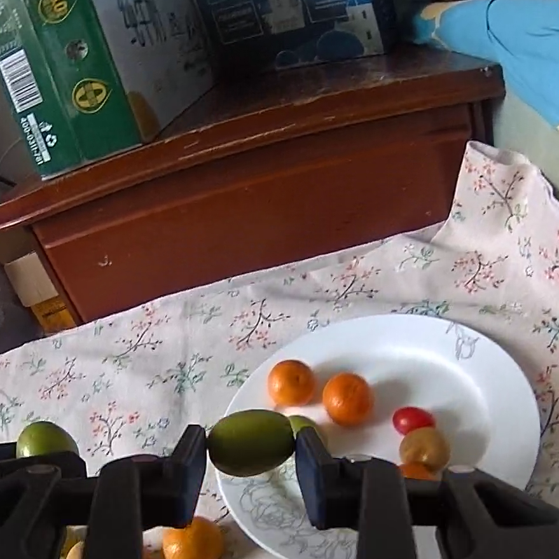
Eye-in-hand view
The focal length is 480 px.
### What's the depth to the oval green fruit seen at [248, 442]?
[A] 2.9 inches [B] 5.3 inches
[B] 5.3 inches

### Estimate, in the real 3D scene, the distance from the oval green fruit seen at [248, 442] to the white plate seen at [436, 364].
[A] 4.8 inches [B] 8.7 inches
[B] 8.7 inches

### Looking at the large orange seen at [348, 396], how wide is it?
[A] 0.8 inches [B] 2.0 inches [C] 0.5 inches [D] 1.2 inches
[D] 1.2 inches

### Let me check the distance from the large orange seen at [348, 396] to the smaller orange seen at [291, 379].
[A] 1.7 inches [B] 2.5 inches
[A] 1.7 inches

